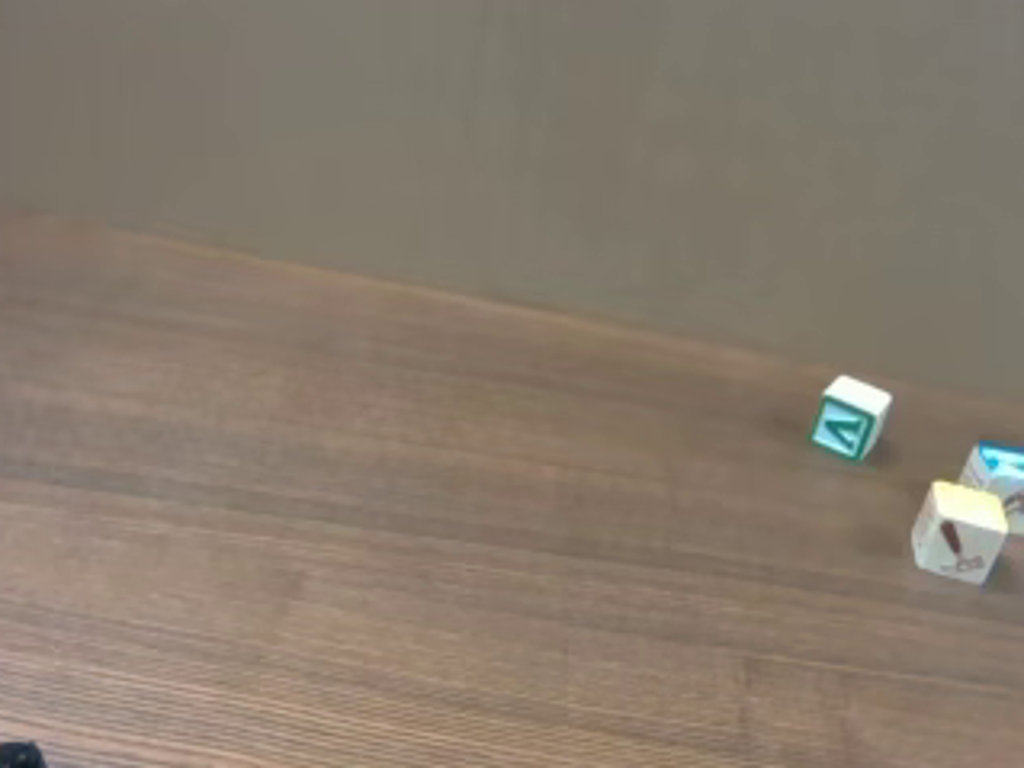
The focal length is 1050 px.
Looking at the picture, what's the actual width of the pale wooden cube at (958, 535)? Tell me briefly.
Close to 0.036 m.
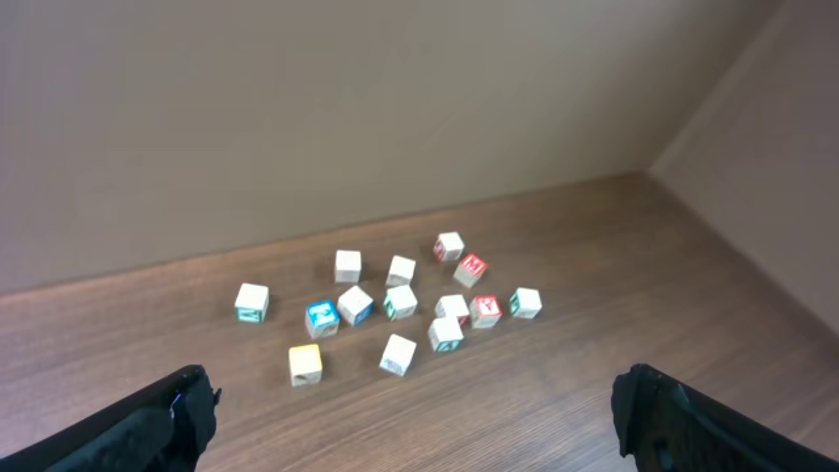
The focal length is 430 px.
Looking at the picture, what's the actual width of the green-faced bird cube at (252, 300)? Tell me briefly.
Close to 0.034 m.
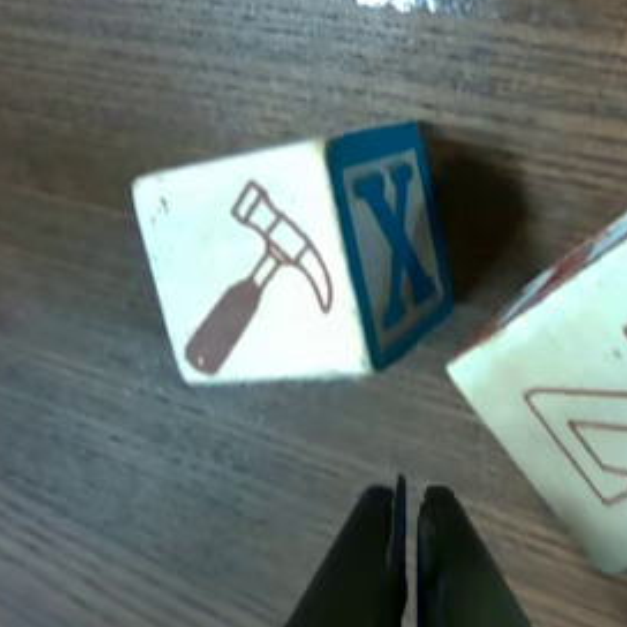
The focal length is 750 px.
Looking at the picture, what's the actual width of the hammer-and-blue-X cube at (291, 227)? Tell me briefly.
Close to 0.028 m.
